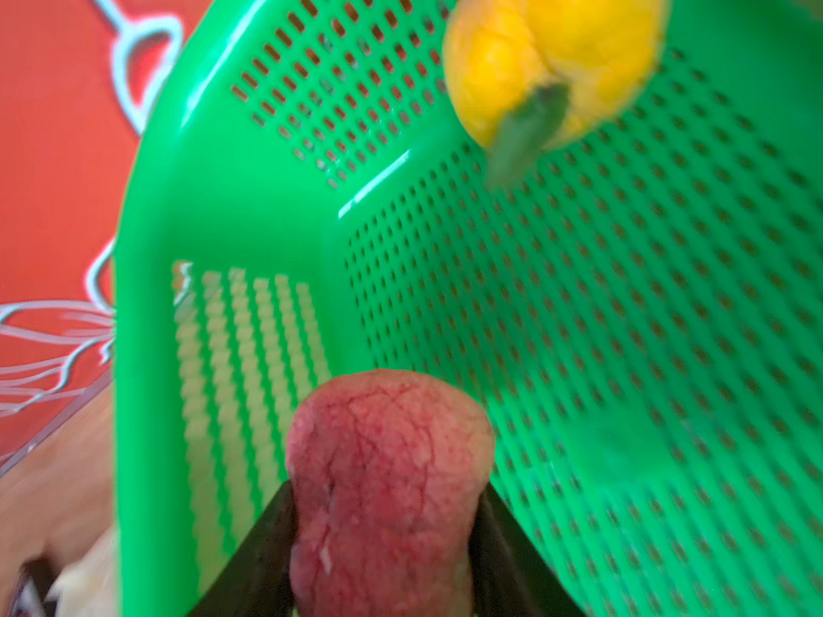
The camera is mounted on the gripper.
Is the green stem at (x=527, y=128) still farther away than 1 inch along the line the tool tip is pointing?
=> Yep.
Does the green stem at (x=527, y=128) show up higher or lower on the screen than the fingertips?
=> Higher.
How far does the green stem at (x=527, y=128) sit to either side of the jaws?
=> Right 45 millimetres.
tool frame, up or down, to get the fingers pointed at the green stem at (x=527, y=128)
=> Up.
